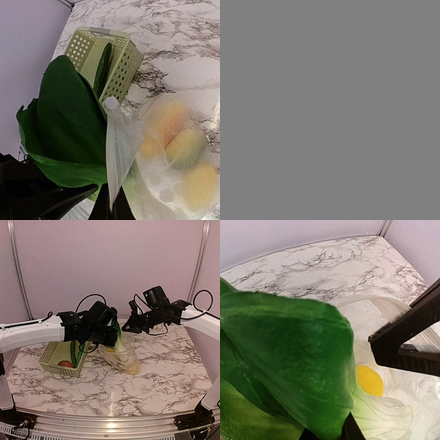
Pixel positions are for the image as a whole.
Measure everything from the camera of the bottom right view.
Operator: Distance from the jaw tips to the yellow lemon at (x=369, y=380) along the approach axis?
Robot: roughly 14.0 centimetres
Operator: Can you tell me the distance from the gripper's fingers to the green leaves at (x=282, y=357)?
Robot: roughly 5.4 centimetres
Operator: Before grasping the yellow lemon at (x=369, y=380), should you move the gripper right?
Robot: yes
